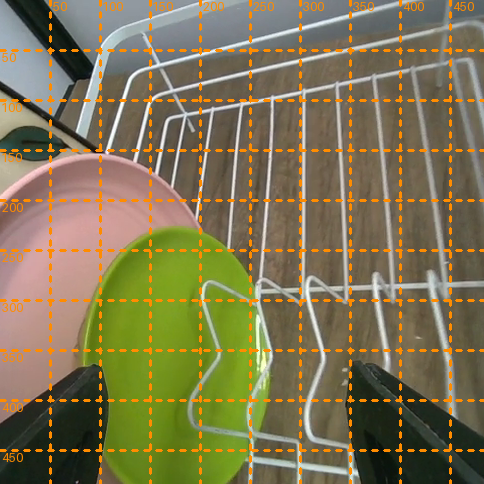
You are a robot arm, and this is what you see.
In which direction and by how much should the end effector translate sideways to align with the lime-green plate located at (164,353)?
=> 34 mm to the left
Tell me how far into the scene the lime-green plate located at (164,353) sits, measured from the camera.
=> Roughly 219 mm
